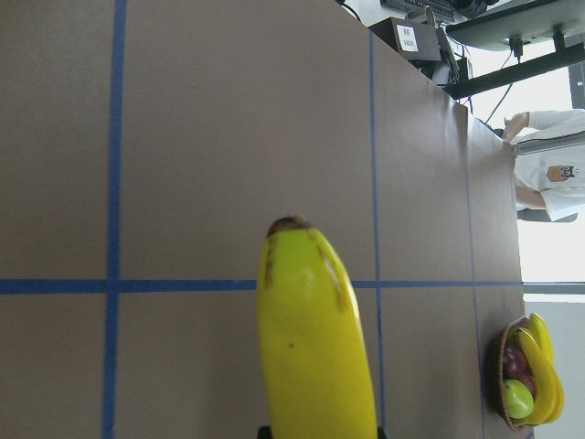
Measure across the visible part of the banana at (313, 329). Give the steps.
Real size ≈ 3.7 cm
Edges: (258, 338), (360, 323)
Size in the image = √((360 - 258)² + (338 - 323)²) = 103 px
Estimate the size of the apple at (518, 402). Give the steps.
Real size ≈ 7.8 cm
Edges: (518, 380), (518, 418)
Size in the image = 418 - 380 = 38 px
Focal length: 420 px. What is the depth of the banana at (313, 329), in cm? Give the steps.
Distance = focal length · real size / size in the image = 420 · 3.7 / 103 = 15.1 cm
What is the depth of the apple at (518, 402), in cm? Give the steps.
Distance = focal length · real size / size in the image = 420 · 7.8 / 38 = 86.2 cm
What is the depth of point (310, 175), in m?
0.515
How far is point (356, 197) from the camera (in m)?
0.591
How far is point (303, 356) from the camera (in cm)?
14.2
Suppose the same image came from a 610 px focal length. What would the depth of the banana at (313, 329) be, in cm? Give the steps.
Distance = focal length · real size / size in the image = 610 · 3.7 / 103 = 21.9 cm
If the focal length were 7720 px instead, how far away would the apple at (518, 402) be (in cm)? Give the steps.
Distance = focal length · real size / size in the image = 7720 · 7.8 / 38 = 1584.6 cm
